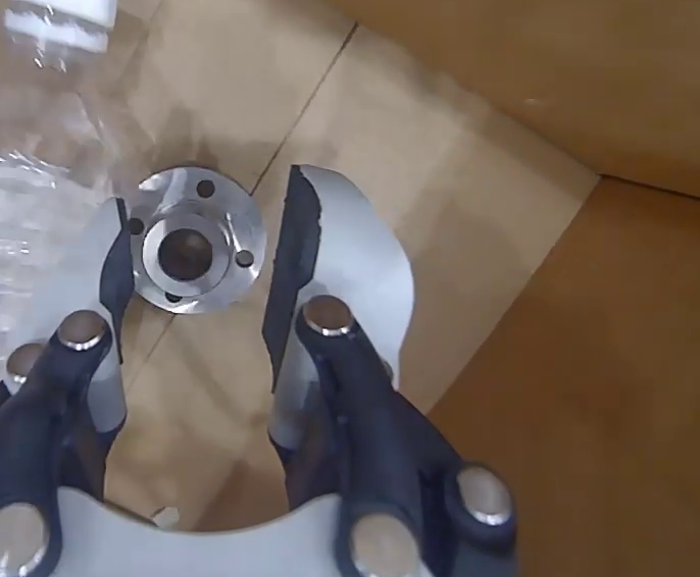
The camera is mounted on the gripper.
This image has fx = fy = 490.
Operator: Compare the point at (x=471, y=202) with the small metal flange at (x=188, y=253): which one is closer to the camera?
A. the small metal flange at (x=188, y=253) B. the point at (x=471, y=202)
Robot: A.
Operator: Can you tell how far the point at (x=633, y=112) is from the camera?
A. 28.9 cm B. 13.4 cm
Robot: B.
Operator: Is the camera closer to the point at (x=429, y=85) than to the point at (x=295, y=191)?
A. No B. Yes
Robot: A.
